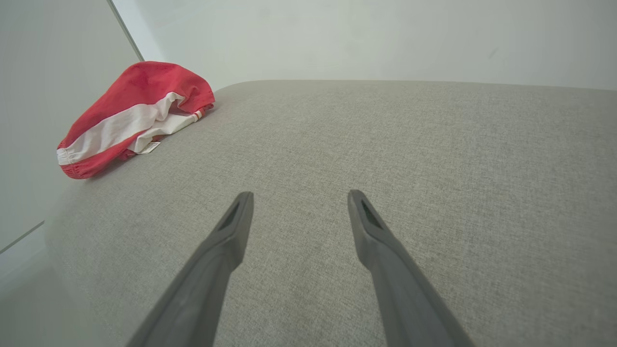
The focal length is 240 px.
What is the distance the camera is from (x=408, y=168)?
0.199 meters

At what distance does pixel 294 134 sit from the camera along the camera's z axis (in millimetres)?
281

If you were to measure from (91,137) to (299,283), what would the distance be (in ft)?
1.261

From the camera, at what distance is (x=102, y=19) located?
800mm

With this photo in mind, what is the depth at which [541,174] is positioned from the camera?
0.542ft

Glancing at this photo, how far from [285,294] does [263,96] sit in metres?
0.365

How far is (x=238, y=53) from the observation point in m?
0.753

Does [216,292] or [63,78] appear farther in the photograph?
[63,78]

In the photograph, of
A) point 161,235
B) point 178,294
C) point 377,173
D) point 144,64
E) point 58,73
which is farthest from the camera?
point 58,73

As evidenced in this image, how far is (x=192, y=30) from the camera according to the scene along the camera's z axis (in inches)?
31.56

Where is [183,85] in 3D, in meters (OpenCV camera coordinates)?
(-0.202, -0.172, 0.373)

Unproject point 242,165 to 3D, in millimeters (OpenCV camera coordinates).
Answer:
(-74, -30, 263)

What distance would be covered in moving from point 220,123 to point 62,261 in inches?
10.55

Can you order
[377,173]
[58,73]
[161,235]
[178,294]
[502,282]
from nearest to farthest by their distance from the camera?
1. [178,294]
2. [502,282]
3. [377,173]
4. [161,235]
5. [58,73]

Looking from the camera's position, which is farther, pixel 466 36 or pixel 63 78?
pixel 63 78

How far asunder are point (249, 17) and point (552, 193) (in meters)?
0.775

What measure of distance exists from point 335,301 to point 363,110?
22.7 cm

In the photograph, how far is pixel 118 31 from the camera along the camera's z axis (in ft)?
2.779

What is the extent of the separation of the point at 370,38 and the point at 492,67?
253 millimetres

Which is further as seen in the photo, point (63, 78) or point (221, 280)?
point (63, 78)

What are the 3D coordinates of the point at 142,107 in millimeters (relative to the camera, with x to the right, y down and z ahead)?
(-256, -130, 356)

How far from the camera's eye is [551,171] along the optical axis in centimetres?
16.5

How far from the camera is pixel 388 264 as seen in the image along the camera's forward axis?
0.238 ft
